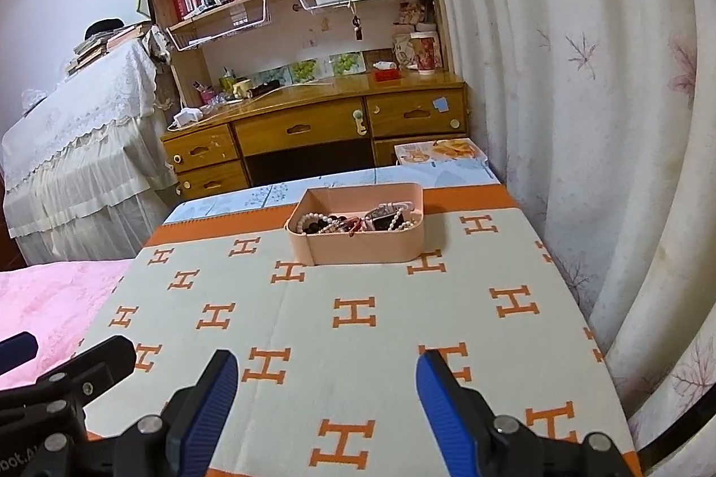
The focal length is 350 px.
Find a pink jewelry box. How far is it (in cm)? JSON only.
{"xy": [368, 246], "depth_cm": 41.1}
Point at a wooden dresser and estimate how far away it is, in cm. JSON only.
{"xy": [333, 125], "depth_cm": 112.8}
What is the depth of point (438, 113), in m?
1.036
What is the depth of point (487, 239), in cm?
41.2
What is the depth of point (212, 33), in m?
1.351
